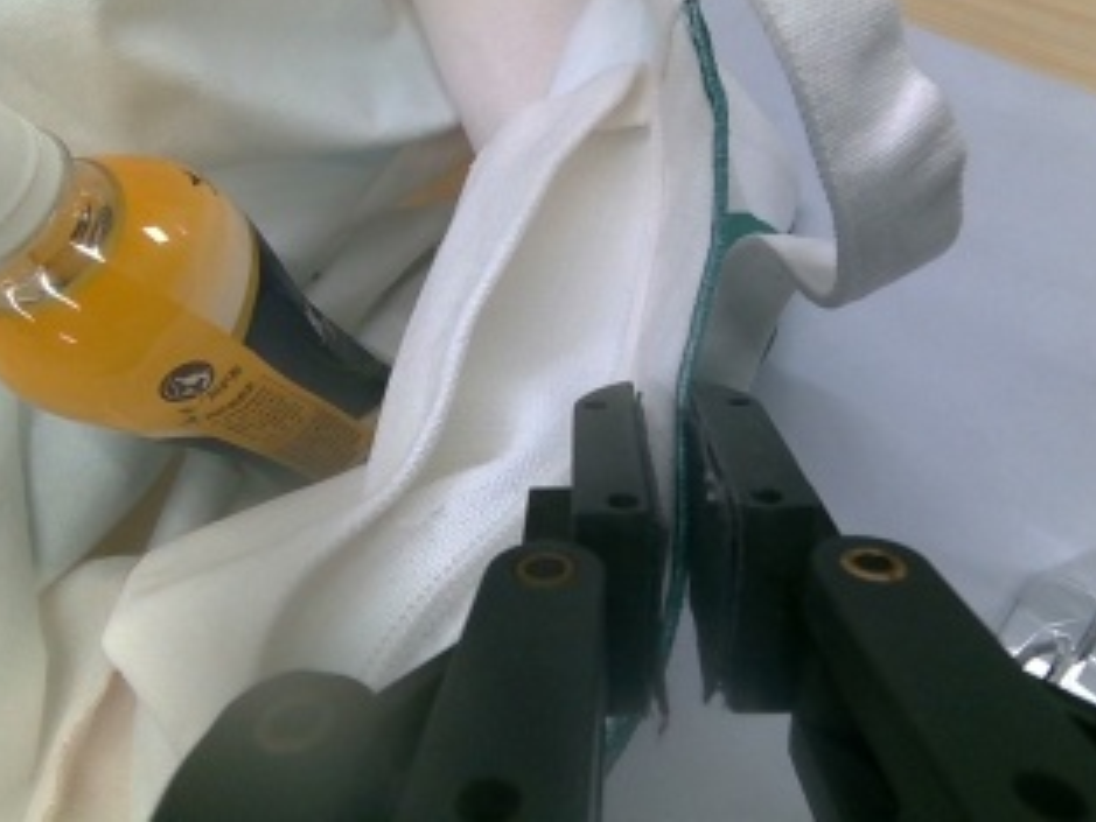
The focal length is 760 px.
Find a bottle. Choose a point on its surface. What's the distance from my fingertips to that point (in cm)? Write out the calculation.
Where the fingertips would meet: pixel (654, 445), depth: about 11.2 cm
Bottle: pixel (145, 323), depth: about 14.6 cm
Forward = object depth - fingertip depth = 14.6 - 11.2 = 3.4 cm
Right of the fingertips: about -9.5 cm
Down from the fingertips: about -2.2 cm
Straight-line distance = sqrt(forward^2 + right^2 + down^2) = sqrt(3.4^2 + (-9.5)^2 + (-2.2)^2) = 10.3 cm
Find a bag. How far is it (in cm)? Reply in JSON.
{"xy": [607, 271], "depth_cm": 14.1}
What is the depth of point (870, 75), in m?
0.090
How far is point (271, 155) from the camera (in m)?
0.221
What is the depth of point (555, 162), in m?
0.137
